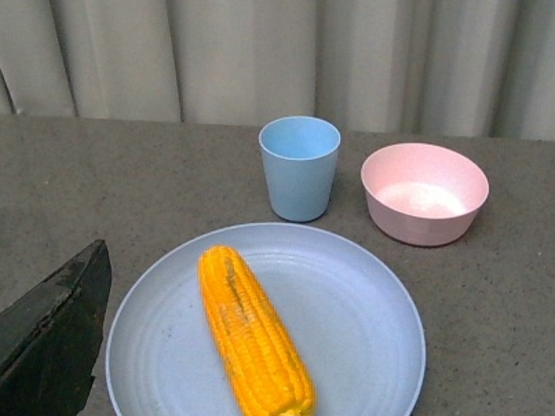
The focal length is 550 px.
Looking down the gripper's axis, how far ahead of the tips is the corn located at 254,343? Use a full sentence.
Along where the gripper points, the separation between its tips and the corn located at 254,343 is 0.163 m.

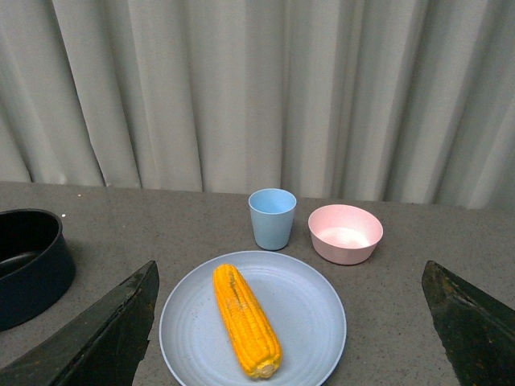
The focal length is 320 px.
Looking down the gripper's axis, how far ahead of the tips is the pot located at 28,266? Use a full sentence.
Along where the gripper points, the separation between its tips and the pot located at 28,266 is 0.221 m.

